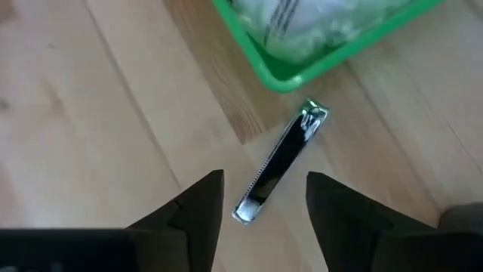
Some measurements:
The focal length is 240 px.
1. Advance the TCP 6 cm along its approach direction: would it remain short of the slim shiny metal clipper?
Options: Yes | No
No
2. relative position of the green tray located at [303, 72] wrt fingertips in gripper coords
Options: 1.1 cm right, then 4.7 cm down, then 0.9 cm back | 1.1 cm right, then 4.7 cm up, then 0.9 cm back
1.1 cm right, then 4.7 cm up, then 0.9 cm back
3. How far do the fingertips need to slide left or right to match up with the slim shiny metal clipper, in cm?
1.1 cm right.
